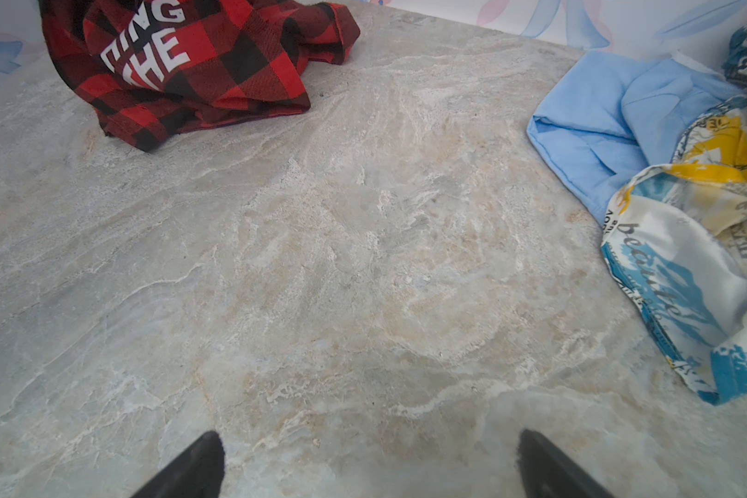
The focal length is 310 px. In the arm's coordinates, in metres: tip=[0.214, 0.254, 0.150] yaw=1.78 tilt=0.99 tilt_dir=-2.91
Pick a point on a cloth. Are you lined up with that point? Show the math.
Cloth: at (615, 114)
Where the gripper would land if lowered straight down: (376, 455)
Gap right in the image ~ 0.280 m
Gap up in the image ~ 0.320 m
Image right, in the arm's axes = (cos(yaw), sin(yaw)) = (cos(1.78), sin(1.78)) = (-0.208, 0.978)
Image up, in the arm's axes = (-sin(yaw), cos(yaw)) = (-0.978, -0.208)
Move = gap right * image right + gap up * image up = 0.280 * (-0.208, 0.978) + 0.320 * (-0.978, -0.208) = (-0.371, 0.207) m
Target = tip + move = (0.214, 0.254) + (-0.371, 0.207) = (-0.157, 0.461) m
Length of the move = sqrt((-0.371)**2 + 0.207**2) = 0.425 m
Lined up (within 0.02 m)? 0.425 >= 0.02, so no
